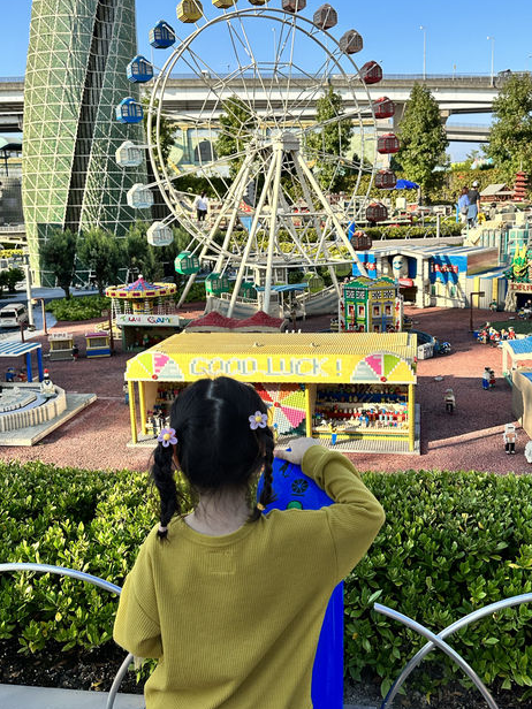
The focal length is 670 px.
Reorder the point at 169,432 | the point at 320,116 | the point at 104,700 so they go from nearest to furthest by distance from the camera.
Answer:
the point at 169,432, the point at 104,700, the point at 320,116

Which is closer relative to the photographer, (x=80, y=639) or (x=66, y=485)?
(x=80, y=639)

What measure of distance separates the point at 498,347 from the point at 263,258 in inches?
431

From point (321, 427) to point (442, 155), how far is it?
4844 cm

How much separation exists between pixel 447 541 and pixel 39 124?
47075 millimetres

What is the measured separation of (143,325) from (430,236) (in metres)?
34.3

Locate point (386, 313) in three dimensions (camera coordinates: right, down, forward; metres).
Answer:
(4.34, -1.48, 23.98)

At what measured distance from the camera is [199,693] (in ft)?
8.35

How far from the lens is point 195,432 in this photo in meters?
2.29

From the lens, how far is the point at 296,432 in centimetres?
1577

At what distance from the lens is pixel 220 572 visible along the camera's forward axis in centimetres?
232

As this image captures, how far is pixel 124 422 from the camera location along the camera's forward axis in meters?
18.2

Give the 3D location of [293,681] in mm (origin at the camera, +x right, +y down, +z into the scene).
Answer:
(103, 1218, 2565)

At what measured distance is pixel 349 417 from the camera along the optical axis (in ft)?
52.7

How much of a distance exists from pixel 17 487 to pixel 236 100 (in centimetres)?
2318

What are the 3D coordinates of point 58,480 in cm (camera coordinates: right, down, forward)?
(-190, 115, 630)

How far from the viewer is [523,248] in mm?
30781

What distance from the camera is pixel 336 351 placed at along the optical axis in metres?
15.2

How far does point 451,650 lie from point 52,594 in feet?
8.44

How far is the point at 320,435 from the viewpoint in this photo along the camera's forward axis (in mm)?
16024

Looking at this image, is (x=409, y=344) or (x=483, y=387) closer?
(x=409, y=344)

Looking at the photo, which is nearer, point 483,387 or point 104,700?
point 104,700

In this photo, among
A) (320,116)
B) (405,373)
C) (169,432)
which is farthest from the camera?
(320,116)
